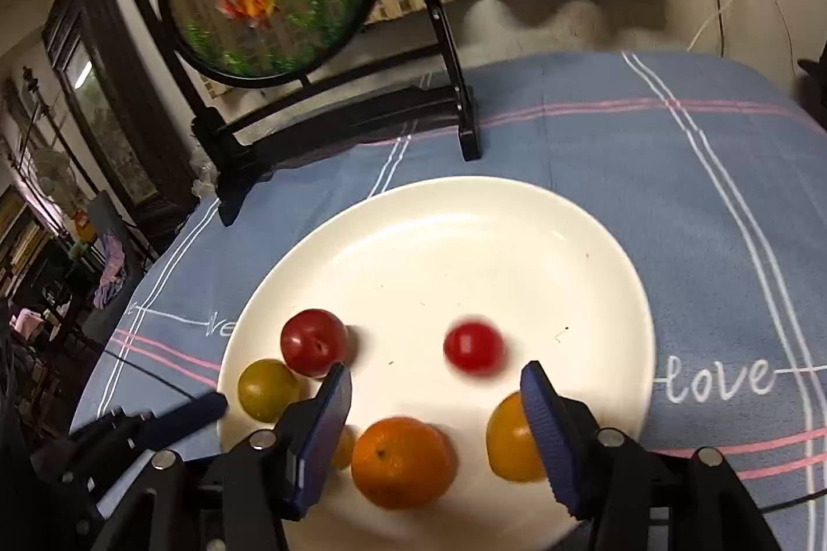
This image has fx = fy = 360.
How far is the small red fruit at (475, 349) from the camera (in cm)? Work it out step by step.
Real size ~ 2.7 cm
Edge pixels: (456, 369), (496, 329)
Size in pixels = sqrt((496 - 456)**2 + (369 - 329)**2) = 57 px
Distance from the camera = focal length * real size / size in pixels = 360 * 2.7 / 57 = 17.1 cm
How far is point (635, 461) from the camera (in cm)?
6.5
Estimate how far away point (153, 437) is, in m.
0.12
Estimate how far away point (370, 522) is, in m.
0.14
